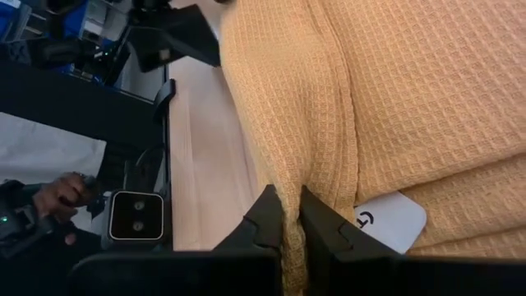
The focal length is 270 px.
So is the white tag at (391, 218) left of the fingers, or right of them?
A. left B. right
B
